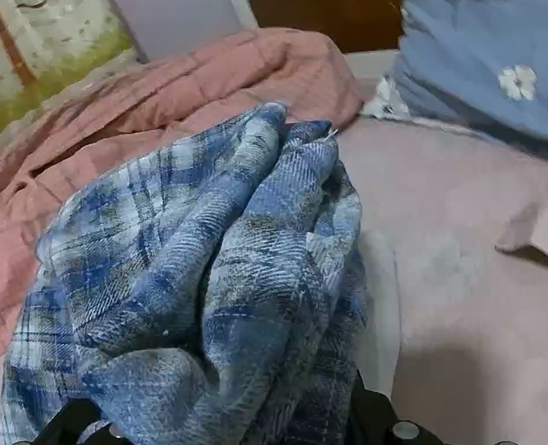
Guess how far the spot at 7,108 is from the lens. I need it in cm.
Approximately 79.8 cm.
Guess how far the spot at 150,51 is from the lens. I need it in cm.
Approximately 101.5 cm.
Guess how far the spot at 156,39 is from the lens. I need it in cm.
Approximately 101.4 cm.
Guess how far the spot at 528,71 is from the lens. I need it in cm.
Approximately 29.3 cm.
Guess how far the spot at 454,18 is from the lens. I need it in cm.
Approximately 37.5 cm.
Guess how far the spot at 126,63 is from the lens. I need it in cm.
Approximately 91.0 cm.
